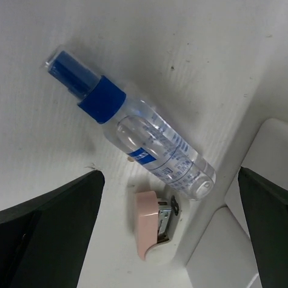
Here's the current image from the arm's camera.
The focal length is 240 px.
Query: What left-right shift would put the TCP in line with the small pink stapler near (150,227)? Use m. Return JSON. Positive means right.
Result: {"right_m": -0.016}
